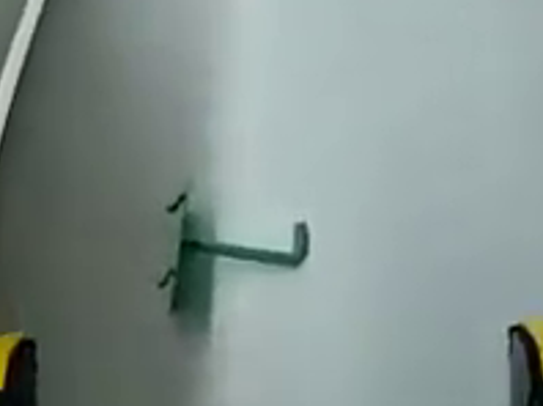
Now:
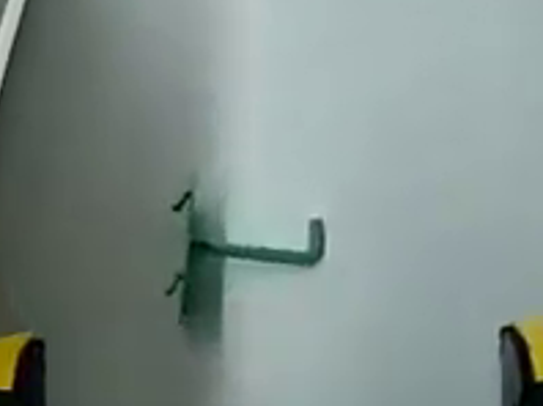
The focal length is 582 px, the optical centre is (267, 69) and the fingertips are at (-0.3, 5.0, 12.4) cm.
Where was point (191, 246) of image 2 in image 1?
[183, 245]
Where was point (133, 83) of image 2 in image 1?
[136, 96]
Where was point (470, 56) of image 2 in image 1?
[458, 75]
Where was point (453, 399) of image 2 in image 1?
[434, 395]
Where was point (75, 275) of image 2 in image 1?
[75, 272]
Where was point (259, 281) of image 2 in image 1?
[247, 279]
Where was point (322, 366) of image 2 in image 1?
[305, 360]
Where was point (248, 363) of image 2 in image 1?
[236, 357]
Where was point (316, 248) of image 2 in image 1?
[301, 249]
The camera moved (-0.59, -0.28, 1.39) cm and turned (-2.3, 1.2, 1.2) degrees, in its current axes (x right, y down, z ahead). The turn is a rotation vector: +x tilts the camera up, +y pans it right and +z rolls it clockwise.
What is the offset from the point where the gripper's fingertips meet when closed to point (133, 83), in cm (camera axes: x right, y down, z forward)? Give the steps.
Match in image 1: (136, 96)
Lens distortion: small
Corrected for the turn = (136, 96) rotated by (2.3, -1.2, -1.2) degrees = (124, 76)
Disparity in x = 124 - 133 = -9 px, too small to triangulate
Depth by eye ~ 21.4 cm
Right of the camera ~ -5.1 cm
Down from the camera ~ 0.5 cm
Offset = (right, down, depth) - fingertips = (-5.1, 0.5, 21.4) - (-0.3, 5.0, 12.4) = (-4.8, -4.5, 9.0) cm
Between the fingers? no
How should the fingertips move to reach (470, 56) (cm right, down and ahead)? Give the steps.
Match in image 1: (458, 75)
Lens distortion: too large to triangulate
Depth by eye ~ 21.0 cm
Right of the camera ~ 7.6 cm
Down from the camera ~ -0.5 cm
Offset = (right, down, depth) - fingertips = (7.6, -0.5, 21.0) - (-0.3, 5.0, 12.4) = (7.9, -5.5, 8.6) cm
Between the fingers? no
